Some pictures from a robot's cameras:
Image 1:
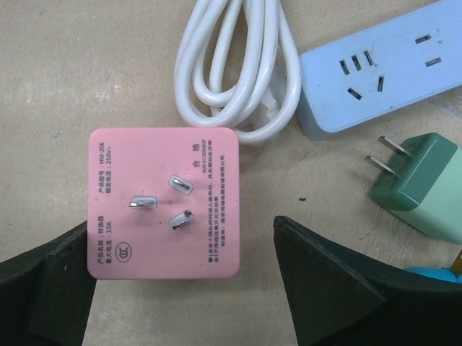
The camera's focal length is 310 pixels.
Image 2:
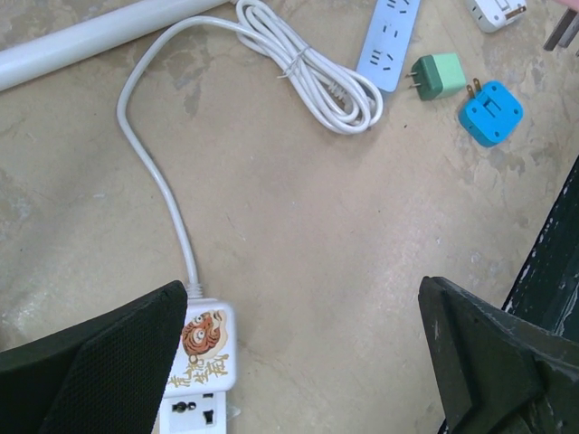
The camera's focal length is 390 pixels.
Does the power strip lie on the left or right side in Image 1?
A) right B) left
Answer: A
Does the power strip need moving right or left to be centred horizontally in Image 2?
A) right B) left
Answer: B
